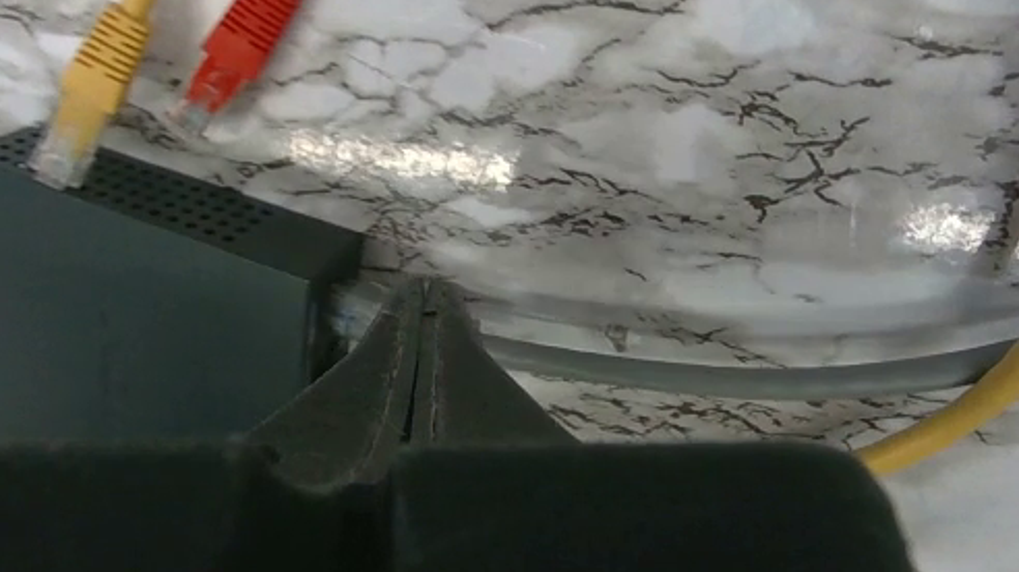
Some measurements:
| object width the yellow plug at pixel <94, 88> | 1.4 centimetres. |
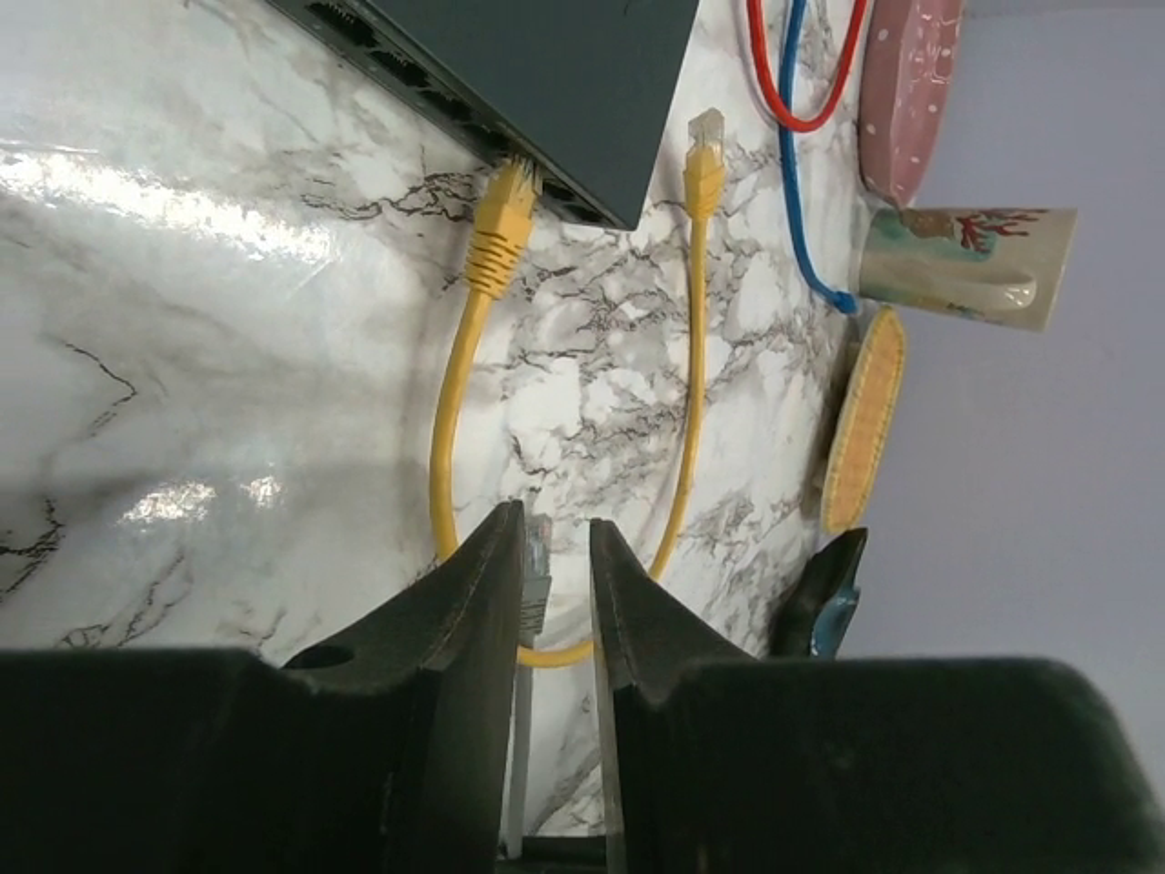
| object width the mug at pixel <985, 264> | 8.0 centimetres. |
